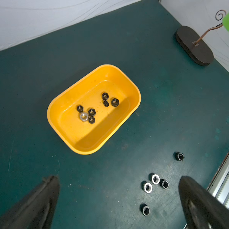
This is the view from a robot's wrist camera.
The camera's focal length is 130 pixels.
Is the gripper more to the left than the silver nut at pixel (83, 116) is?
No
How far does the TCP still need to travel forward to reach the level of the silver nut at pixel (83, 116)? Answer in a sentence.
The along-axis distance from the fingertips to the silver nut at pixel (83, 116) works out to 0.27 metres.
